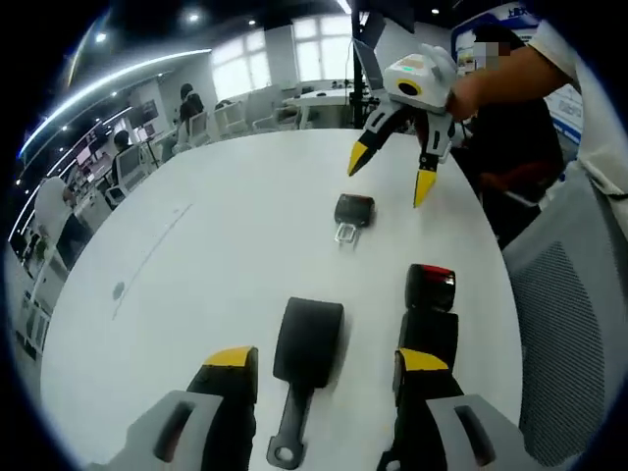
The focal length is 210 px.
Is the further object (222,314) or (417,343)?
(222,314)

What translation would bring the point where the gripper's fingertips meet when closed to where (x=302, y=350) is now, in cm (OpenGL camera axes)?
(-2.0, -1.9, -3.3)

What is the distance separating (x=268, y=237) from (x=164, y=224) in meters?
0.27

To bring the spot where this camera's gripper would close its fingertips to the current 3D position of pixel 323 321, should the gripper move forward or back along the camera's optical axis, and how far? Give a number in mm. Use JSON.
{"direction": "forward", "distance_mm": 46}

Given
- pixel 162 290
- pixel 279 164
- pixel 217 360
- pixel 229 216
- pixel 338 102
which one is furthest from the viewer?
pixel 338 102

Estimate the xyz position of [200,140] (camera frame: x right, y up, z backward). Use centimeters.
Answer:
(-134.1, 120.4, -174.4)

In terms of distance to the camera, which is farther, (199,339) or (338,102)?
(338,102)

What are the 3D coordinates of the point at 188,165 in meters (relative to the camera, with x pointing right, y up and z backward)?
(-0.467, 0.298, -0.566)

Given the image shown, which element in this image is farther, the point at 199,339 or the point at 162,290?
the point at 162,290

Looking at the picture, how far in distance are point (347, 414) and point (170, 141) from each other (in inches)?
122.97

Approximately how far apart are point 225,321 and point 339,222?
0.19 meters

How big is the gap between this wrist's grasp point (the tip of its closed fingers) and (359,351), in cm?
7.0

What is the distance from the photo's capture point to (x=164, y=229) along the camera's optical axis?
329 mm

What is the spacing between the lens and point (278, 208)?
1.056 feet

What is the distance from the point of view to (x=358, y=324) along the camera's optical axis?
18.9 cm

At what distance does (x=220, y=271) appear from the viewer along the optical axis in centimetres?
24.7

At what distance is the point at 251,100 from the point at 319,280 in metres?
2.44

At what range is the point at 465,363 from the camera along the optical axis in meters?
0.14

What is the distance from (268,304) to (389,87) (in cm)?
28.9

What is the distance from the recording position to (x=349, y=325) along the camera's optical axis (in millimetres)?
189

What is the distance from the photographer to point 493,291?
0.620 feet

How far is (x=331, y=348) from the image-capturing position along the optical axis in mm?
150

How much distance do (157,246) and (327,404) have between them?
0.38m

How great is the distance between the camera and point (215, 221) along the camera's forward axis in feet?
1.05

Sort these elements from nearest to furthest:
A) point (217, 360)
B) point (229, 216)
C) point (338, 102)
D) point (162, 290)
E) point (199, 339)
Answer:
point (217, 360)
point (199, 339)
point (162, 290)
point (229, 216)
point (338, 102)

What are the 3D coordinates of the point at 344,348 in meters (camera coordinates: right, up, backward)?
(0.019, -0.089, -0.174)

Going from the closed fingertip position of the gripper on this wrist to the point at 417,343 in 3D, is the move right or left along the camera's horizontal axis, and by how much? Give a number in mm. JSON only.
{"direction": "right", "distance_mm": 69}
